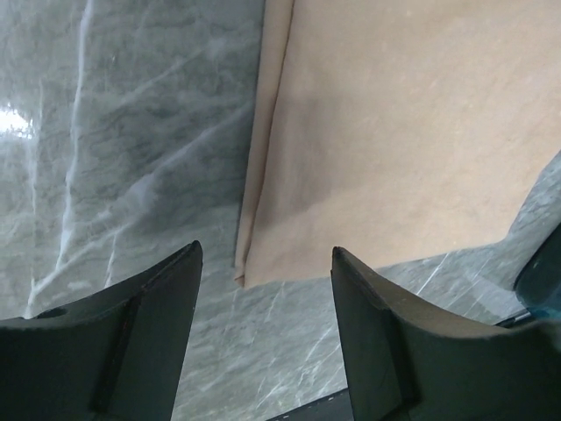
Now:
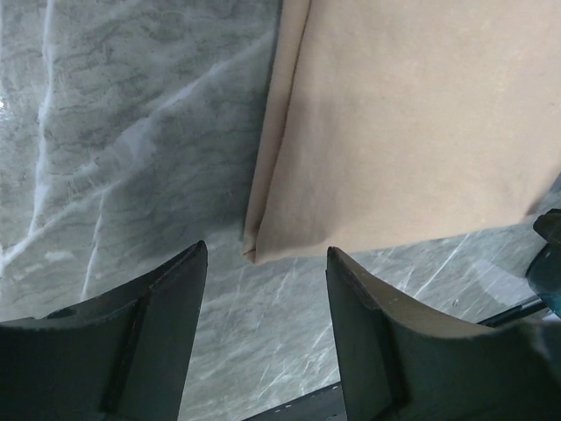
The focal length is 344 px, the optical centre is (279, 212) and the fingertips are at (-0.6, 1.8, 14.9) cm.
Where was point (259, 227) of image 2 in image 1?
[248, 252]
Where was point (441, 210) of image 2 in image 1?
[413, 235]
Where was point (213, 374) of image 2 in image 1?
[213, 386]
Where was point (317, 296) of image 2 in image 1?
[306, 314]
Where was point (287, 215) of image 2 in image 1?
[275, 233]
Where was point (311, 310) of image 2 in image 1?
[302, 326]
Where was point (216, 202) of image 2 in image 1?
[209, 236]
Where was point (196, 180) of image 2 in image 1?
[192, 219]
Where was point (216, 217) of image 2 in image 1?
[210, 249]
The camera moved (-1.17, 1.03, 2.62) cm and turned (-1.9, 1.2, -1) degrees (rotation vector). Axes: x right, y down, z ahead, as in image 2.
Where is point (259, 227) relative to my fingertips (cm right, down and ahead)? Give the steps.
Same point in image 1: (248, 252)
Lens distortion: small
Without the rotation = (248, 252) rotated by (1.9, -1.2, 1) degrees = (240, 240)
Shift in x = 240 - 259 = -19 px
Pixels from centre = 240 - 279 = -39 px
Depth = (focal length × move right - pixels from centre × move ahead) / shift = (344 × (-1.17) - (-39) × 2.62) / (-19) = (-402.48 - (-102.18)) / (-19) = -300.3 / (-19) = 15.8 cm
Right of the camera = (x - centre x) × depth / focal length = (259 - 279) × 15.8 / 344 = -0.9 cm
Down from the camera = (y - centre y) × depth / focal length = (227 - 212) × 15.8 / 344 = 0.7 cm
From the fingertips = (right, down, depth) - fingertips = (-0.9, 0.7, 15.8) - (-0.6, 1.8, 14.9) = (-0.3, -1.1, 0.9) cm
Is that point where the fingertips would close? maybe
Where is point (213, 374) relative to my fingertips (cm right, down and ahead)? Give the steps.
Same point in image 1: (213, 386)
Lens distortion: small
Without the rotation = (213, 386) rotated by (1.9, -1.2, 1) degrees = (204, 371)
Shift in x = 204 - 213 = -9 px, too small to triangulate
Depth by eye ≈ 23.0 cm
Right of the camera = (x - centre x) × depth / focal length = (213 - 279) × 23.0 / 344 = -4.4 cm
Down from the camera = (y - centre y) × depth / focal length = (374 - 212) × 23.0 / 344 = 10.8 cm
From the fingertips = (right, down, depth) - fingertips = (-4.4, 10.8, 23.0) - (-0.6, 1.8, 14.9) = (-3.8, 9.0, 8.1) cm
Is that point where the fingertips would close? no
